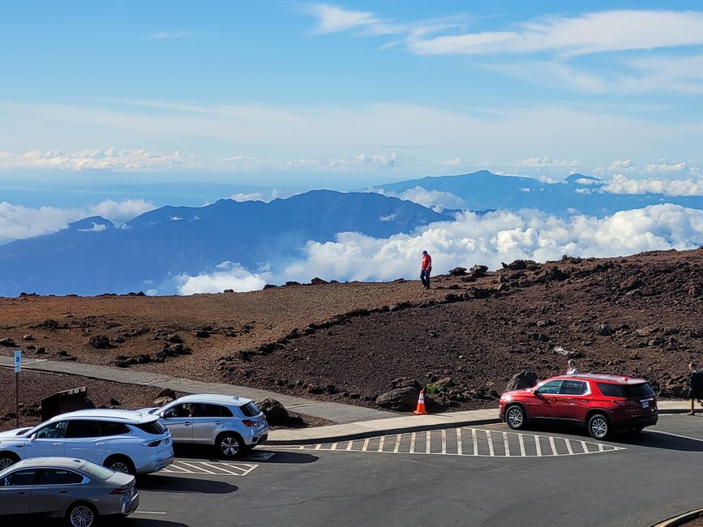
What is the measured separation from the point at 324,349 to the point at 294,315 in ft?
22.3

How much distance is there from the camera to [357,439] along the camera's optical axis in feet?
73.7

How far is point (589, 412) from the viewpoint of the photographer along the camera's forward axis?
22.1 meters

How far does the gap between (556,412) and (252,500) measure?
9.36 meters

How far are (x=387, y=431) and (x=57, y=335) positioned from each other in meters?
17.8

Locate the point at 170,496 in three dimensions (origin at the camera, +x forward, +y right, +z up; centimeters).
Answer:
(1692, -342, -441)

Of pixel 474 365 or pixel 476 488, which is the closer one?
pixel 476 488

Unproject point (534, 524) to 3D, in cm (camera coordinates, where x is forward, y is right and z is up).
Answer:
(1527, 315, -448)

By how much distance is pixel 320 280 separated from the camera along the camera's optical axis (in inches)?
1882

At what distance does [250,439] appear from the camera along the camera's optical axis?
19929mm

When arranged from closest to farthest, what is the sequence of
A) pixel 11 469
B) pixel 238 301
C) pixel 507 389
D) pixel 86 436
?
pixel 11 469, pixel 86 436, pixel 507 389, pixel 238 301

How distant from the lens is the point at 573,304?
37.3 metres

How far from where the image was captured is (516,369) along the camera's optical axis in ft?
99.0

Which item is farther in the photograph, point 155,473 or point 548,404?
point 548,404

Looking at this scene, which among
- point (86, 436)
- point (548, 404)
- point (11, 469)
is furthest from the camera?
point (548, 404)

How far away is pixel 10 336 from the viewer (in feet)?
115

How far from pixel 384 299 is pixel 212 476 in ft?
70.8

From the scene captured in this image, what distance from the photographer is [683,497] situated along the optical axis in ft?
55.8

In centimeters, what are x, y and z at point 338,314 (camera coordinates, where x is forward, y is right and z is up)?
(3686, -53, -210)

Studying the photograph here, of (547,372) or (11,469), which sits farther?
(547,372)

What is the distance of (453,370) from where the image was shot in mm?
29840

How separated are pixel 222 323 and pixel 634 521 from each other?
952 inches

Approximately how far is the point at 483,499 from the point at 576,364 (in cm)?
1502
